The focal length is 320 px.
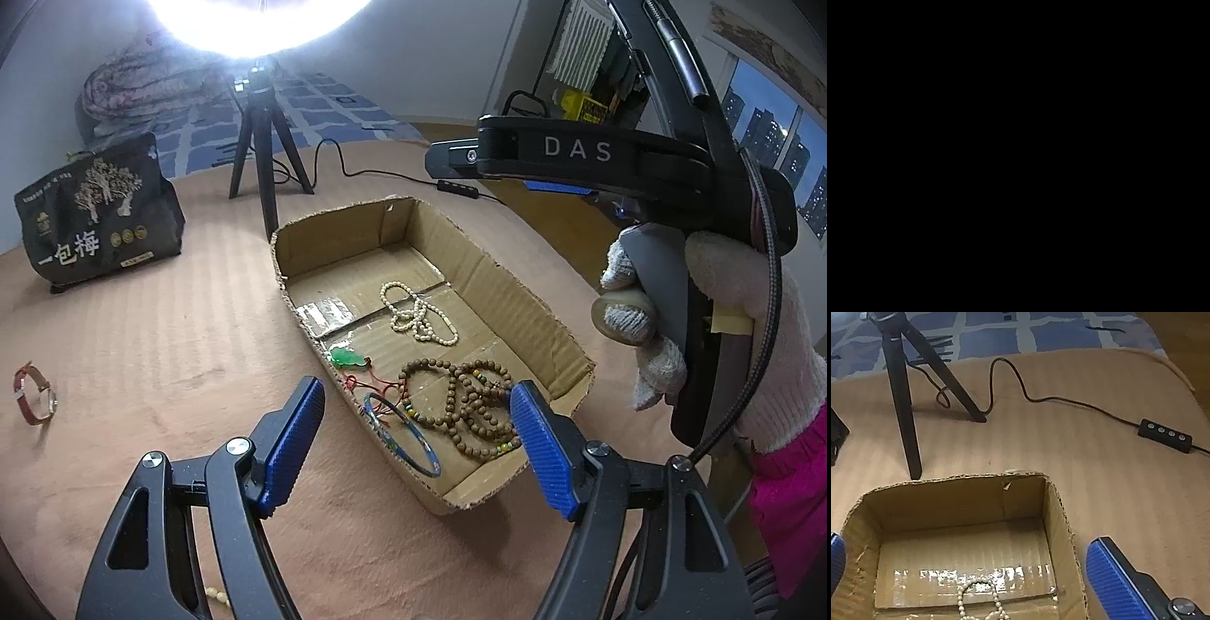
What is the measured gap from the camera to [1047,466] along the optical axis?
0.353 metres

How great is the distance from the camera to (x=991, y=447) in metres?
0.376

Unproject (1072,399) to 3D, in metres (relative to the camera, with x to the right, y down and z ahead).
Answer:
(0.072, -0.087, 0.427)

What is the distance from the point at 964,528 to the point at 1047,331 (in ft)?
1.487

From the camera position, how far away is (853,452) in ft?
1.254

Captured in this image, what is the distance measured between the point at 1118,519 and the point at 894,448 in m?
0.276

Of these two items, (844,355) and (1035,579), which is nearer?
(1035,579)

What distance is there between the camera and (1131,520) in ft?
0.981

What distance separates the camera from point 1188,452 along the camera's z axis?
1.151ft

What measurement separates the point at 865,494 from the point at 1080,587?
7.28 inches

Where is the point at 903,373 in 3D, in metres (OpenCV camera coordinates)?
(-0.119, -0.095, 0.306)

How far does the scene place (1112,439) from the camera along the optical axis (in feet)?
1.226

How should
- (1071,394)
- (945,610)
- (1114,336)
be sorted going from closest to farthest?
(945,610)
(1071,394)
(1114,336)

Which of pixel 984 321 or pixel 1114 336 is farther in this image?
pixel 984 321

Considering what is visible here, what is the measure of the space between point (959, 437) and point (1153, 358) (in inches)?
13.76

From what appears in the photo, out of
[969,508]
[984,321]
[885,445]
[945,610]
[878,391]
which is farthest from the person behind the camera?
[984,321]

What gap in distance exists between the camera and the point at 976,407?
0.401 meters

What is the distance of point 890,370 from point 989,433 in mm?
144

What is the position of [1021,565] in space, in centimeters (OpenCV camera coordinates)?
(0.3, 8.4, 26.7)

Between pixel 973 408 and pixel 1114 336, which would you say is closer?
pixel 973 408

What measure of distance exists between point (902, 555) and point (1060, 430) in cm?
23.1

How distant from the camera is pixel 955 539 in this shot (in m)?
0.286

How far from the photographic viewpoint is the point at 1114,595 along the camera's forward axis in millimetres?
97
